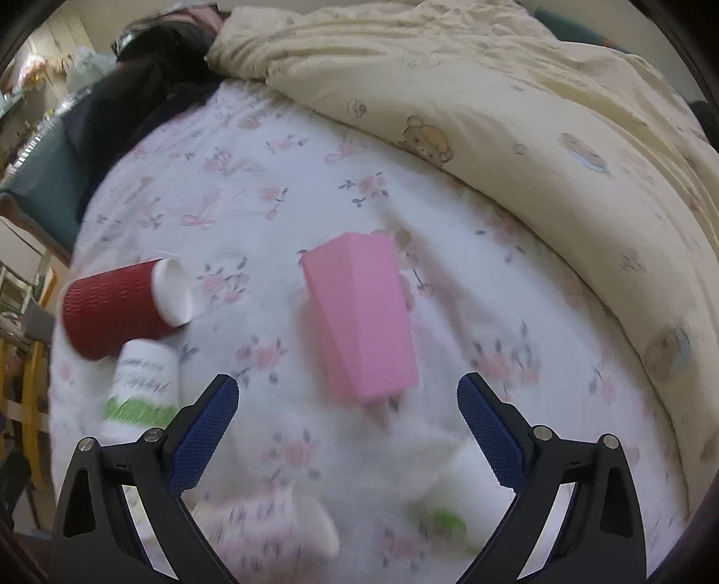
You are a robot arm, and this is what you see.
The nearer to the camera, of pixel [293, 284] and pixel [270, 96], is pixel [293, 284].
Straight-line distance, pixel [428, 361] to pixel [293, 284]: 12.2 cm.
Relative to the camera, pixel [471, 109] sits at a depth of 18.1 cm.
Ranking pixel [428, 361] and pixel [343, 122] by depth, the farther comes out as pixel [343, 122].
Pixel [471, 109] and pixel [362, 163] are 12.8 cm apart.
